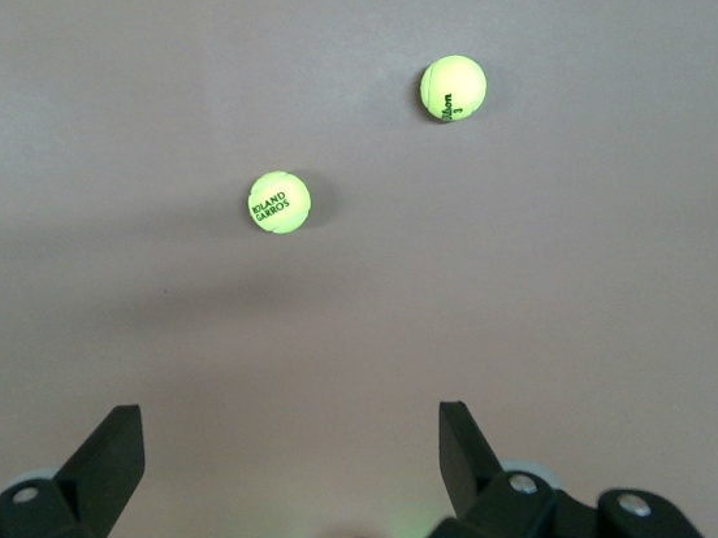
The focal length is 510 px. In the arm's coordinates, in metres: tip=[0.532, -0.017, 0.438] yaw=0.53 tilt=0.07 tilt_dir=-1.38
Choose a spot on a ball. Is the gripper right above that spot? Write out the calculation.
Ball: pixel (453, 86)
Going straight down, the gripper lands at: (320, 209)
Gap right in the image ~ 0.139 m
Gap up in the image ~ 0.135 m
Image right, in the arm's axes = (cos(yaw), sin(yaw)) = (cos(0.53), sin(0.53)) = (0.863, 0.506)
Image up, in the arm's axes = (-sin(yaw), cos(yaw)) = (-0.506, 0.863)
Move = gap right * image right + gap up * image up = 0.139 * (0.863, 0.506) + 0.135 * (-0.506, 0.863) = (0.052, 0.187) m
New position = tip + move = (0.532, -0.017) + (0.052, 0.187) = (0.584, 0.170) m
Length of the move = sqrt(0.052**2 + 0.187**2) = 0.194 m
Lined up (within 0.02 m)? 0.194 >= 0.02, so no
